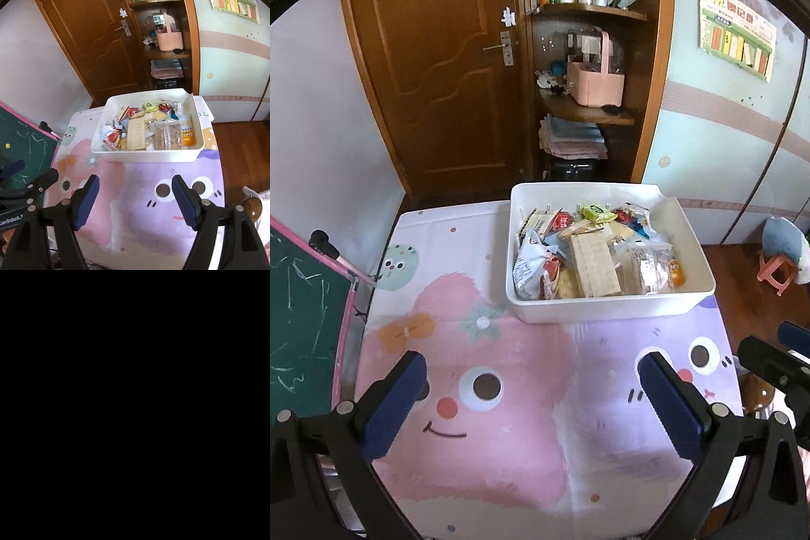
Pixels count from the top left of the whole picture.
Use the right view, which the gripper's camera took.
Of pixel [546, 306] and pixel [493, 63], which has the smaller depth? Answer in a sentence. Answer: Between pixel [493, 63] and pixel [546, 306], the nearer to the camera turns out to be pixel [546, 306].
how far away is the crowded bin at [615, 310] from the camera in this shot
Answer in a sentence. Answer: In this image, the depth of the crowded bin at [615, 310] is roughly 35.8 centimeters.
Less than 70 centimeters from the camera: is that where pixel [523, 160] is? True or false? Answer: False.
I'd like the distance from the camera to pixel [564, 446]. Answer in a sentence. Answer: The distance from the camera to pixel [564, 446] comes out to 29.0 centimeters.
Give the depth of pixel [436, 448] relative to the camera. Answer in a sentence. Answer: The distance between the lens and pixel [436, 448] is 28.4 centimeters.
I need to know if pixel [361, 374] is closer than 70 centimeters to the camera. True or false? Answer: True.
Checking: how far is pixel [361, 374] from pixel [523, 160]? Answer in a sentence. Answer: The Euclidean distance from pixel [361, 374] to pixel [523, 160] measures 141.9 centimeters.
